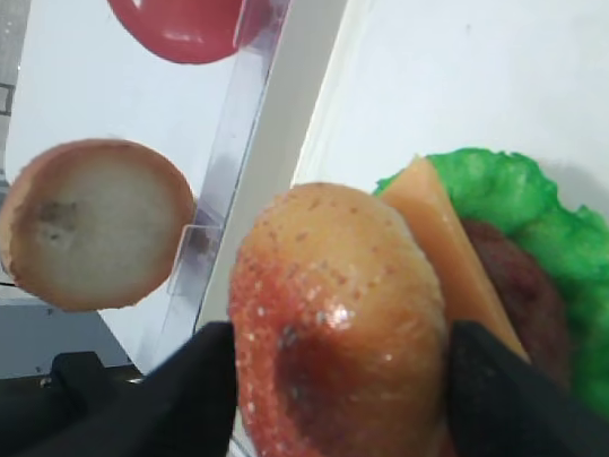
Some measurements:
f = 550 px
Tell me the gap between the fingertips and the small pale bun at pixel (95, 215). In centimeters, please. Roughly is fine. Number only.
21
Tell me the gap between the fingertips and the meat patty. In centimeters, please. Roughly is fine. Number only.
5
